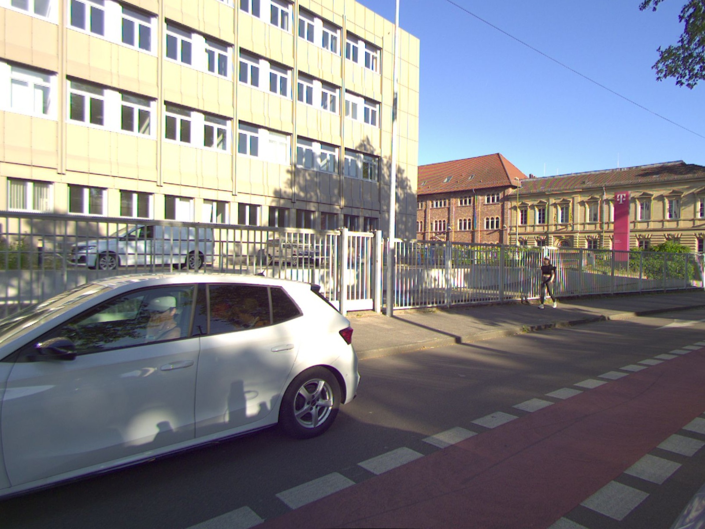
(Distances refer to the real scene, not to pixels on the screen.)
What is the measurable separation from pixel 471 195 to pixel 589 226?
2181 centimetres

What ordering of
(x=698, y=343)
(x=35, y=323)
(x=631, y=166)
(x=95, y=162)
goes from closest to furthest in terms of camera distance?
(x=35, y=323) → (x=698, y=343) → (x=95, y=162) → (x=631, y=166)

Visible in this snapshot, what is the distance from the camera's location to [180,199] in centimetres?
2739

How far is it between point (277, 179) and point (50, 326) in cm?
2945

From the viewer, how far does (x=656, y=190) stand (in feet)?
153

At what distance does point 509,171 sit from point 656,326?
179ft

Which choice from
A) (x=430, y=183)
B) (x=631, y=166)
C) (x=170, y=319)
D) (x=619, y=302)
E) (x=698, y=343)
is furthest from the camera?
(x=430, y=183)

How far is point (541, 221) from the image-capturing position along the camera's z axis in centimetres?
5647

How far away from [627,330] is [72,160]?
82.8 feet

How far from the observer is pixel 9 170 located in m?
21.3

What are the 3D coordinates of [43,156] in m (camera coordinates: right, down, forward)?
(-15.05, -5.08, 22.09)

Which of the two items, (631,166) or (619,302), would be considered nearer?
(619,302)

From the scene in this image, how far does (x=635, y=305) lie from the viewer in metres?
14.5

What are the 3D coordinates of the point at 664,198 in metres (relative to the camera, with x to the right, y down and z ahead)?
(34.07, -6.96, 46.07)

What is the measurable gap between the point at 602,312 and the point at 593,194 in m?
45.2

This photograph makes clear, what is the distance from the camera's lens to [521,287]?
19.1m

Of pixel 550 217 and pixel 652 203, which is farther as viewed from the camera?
pixel 550 217

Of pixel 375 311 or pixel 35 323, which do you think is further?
pixel 375 311

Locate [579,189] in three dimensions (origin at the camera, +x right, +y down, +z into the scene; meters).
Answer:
(27.95, -8.87, 52.55)

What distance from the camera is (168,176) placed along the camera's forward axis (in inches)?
1027

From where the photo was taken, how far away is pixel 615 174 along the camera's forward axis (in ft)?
169

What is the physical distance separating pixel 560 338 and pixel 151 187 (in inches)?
934

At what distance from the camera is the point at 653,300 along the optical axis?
16.5 meters
